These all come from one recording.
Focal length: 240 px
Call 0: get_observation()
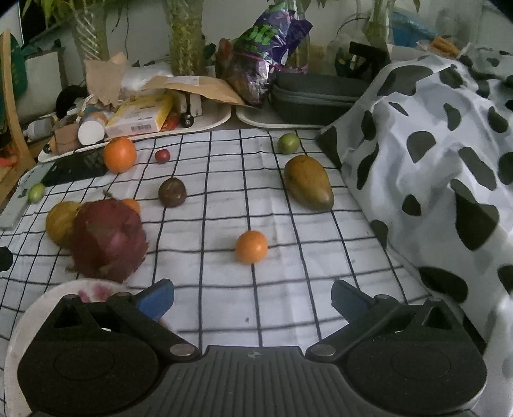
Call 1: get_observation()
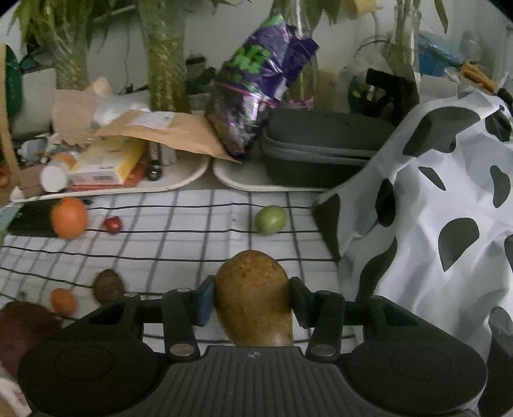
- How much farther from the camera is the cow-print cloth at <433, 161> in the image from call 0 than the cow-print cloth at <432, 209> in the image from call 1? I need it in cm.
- 7.1 cm
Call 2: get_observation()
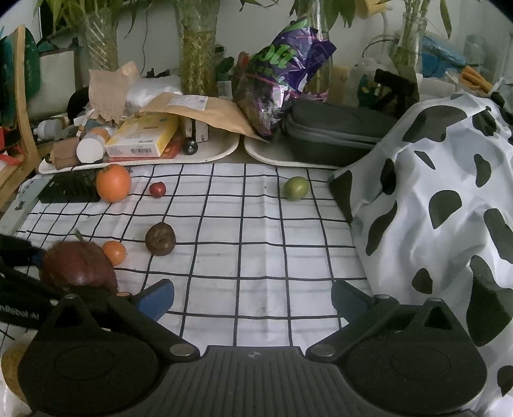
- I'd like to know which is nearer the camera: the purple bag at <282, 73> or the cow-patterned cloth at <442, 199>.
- the cow-patterned cloth
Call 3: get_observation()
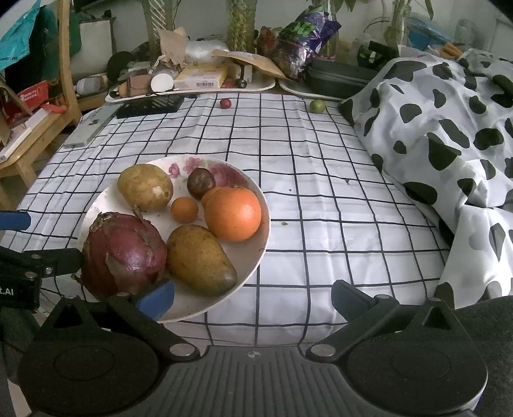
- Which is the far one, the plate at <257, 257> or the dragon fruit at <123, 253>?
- the plate
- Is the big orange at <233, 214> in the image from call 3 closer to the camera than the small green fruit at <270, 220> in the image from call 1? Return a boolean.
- true
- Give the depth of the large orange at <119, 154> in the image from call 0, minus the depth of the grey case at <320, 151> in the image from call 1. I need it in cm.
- 4.4 cm
